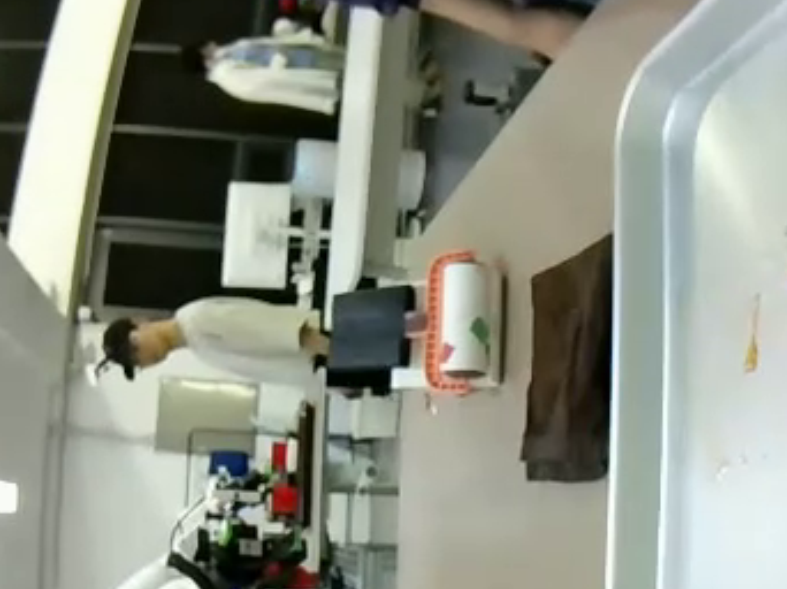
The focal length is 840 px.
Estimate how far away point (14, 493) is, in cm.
460.8
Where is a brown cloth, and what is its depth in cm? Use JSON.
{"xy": [564, 440], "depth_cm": 57.4}
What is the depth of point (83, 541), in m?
5.722
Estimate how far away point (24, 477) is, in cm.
474.6
